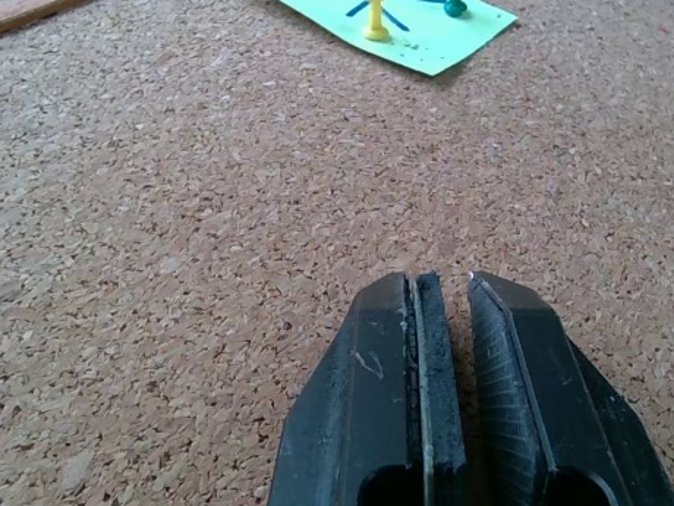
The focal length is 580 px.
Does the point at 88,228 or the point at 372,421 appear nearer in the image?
the point at 372,421

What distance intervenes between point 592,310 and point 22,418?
0.103m

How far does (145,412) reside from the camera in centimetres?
9.5

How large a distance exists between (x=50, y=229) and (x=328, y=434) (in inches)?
3.08

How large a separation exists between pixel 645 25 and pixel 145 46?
0.529 feet

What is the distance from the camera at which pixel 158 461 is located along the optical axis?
9.0 cm

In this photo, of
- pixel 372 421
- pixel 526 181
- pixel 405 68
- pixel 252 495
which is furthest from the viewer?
pixel 405 68

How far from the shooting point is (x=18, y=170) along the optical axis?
0.128 m

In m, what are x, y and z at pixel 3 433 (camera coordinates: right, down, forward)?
(-0.051, 0.028, 0.092)

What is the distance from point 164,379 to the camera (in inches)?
3.88

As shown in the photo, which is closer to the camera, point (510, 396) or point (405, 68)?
point (510, 396)

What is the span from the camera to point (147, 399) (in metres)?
0.096

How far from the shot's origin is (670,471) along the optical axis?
90 millimetres

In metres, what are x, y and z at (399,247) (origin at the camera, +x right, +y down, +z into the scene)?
(0.013, -0.001, 0.119)

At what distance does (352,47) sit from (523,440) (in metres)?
0.131

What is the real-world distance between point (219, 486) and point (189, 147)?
0.078 m

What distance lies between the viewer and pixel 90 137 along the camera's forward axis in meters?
0.136

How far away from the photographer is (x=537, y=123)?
0.148 m

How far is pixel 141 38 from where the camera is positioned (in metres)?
0.164

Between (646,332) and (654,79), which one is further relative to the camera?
(654,79)

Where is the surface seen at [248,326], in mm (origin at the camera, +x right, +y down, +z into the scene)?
(-16, 13, 105)

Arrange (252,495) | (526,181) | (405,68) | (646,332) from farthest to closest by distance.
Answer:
(405,68)
(526,181)
(646,332)
(252,495)
